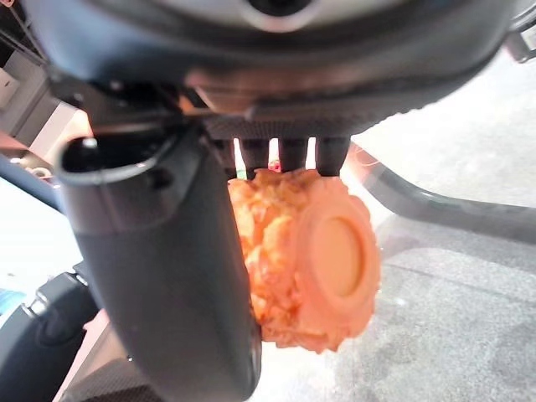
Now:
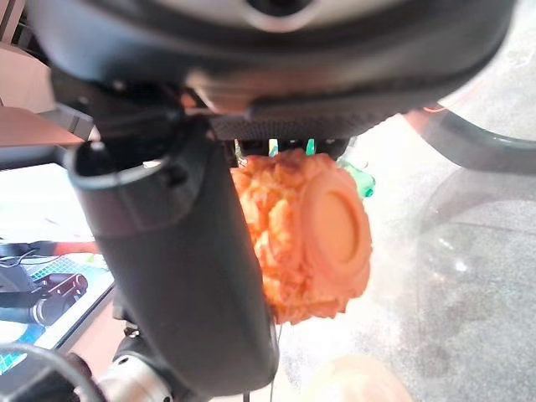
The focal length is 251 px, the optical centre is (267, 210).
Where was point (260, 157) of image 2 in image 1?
moved
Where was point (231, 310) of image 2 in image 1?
on the gripper
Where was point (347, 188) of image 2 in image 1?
moved
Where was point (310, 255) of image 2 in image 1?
moved
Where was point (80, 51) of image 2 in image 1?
on the gripper
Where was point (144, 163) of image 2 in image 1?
moved
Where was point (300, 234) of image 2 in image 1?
moved
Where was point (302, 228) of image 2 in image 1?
moved
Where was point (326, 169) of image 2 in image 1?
moved
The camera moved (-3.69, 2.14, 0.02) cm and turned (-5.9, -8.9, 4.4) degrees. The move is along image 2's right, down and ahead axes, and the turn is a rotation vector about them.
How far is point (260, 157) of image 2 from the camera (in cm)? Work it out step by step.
In image 1: it moved, so can't triangulate
Estimated depth ≈ 11.0 cm
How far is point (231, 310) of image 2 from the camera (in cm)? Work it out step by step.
In image 1: it moves with the camera, so can't triangulate
Estimated depth ≈ 7.0 cm
